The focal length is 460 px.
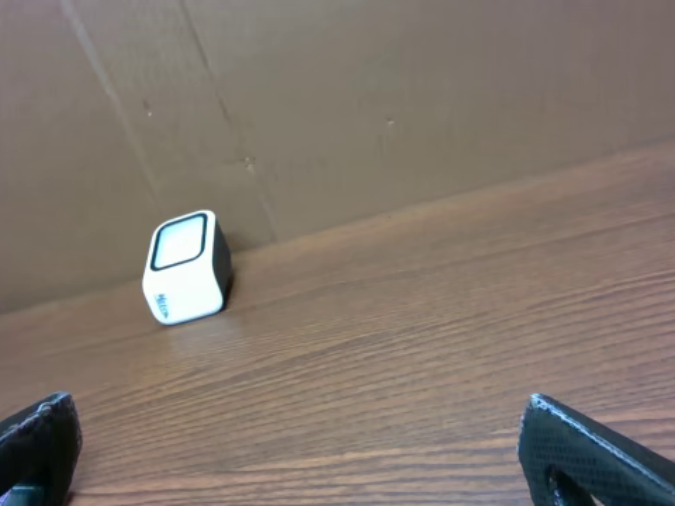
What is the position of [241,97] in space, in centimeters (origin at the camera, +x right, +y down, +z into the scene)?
(-12.3, -19.7, 56.8)

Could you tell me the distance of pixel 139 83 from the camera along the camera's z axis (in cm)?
56.4

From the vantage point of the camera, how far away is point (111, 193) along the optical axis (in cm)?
64.1

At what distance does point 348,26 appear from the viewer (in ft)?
1.72

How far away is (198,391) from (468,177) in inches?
16.43

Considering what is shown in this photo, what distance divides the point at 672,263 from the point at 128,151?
2.022 ft

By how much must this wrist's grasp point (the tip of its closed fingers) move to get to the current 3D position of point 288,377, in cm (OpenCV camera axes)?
(-3.3, 7.2, 29.4)

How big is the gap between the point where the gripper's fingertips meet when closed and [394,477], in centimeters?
21.8

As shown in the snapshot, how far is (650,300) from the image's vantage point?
1.153 feet

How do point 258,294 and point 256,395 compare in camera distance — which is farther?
point 258,294

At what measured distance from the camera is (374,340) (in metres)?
0.40

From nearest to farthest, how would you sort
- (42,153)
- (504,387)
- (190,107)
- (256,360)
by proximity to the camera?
(504,387)
(256,360)
(190,107)
(42,153)

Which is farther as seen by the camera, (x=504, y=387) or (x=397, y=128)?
(x=397, y=128)

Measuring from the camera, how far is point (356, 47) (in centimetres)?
53.5

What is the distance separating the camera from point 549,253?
1.435 ft

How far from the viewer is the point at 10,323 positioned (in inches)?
27.22

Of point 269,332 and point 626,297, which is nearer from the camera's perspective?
point 626,297

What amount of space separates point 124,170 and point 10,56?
7.85 inches

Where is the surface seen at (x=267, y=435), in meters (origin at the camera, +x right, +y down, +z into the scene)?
(-0.053, 0.137, 0.339)

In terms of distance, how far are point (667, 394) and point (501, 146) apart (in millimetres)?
367

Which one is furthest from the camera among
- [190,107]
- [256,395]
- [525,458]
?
[190,107]

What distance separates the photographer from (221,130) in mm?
589

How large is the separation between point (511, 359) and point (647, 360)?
80 millimetres

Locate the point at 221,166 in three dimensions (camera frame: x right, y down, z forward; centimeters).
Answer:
(-16.0, -11.8, 61.3)

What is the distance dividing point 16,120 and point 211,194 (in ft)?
0.96

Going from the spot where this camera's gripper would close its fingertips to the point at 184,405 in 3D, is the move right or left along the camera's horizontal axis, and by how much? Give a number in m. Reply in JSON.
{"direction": "left", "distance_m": 0.127}

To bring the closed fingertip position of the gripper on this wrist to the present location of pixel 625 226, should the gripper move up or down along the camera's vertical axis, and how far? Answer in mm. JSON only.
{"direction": "up", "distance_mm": 58}
